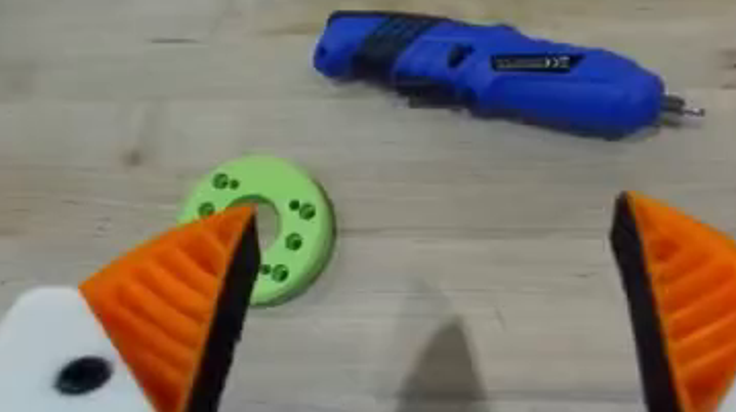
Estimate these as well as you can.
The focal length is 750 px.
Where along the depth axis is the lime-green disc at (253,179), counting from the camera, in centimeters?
44.2 centimeters
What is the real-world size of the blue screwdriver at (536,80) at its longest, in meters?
0.223 meters
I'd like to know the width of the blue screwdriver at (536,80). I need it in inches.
1.9 inches
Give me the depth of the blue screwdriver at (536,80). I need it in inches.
16.4 inches
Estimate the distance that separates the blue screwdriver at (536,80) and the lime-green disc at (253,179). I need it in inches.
6.8 inches
